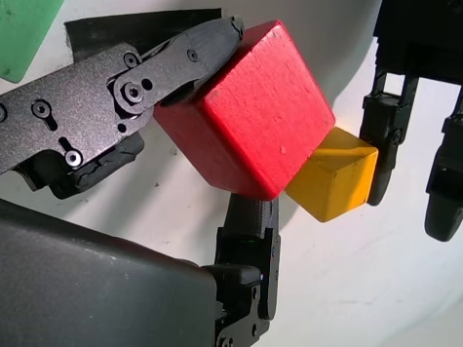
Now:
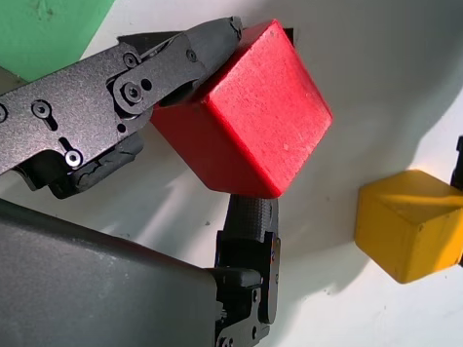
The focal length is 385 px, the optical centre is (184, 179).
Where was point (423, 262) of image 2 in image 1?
[338, 203]
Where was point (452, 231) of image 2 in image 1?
[359, 176]
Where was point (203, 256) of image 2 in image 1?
[155, 214]
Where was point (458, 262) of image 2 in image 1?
[366, 201]
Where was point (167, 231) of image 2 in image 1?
[121, 194]
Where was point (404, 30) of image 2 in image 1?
[316, 6]
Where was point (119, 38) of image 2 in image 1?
[66, 24]
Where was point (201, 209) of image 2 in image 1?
[150, 172]
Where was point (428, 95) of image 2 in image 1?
[339, 61]
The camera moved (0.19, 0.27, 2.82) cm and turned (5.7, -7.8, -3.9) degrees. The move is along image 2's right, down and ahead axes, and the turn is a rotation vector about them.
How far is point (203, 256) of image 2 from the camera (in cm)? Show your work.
Same point in image 1: (155, 214)
Lens distortion: small
Without the rotation = (155, 214) rotated by (-5.7, 7.8, 3.9) degrees = (204, 253)
Disparity in y = 253 - 256 = -3 px, too small to triangulate
Depth ~ 23.8 cm
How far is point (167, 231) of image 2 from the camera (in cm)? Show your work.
Same point in image 1: (121, 194)
Lens distortion: small
Without the rotation = (121, 194) rotated by (-5.7, 7.8, 3.9) degrees = (171, 230)
Disparity in x = 171 - 167 = 4 px, too small to triangulate
Depth ~ 22.0 cm
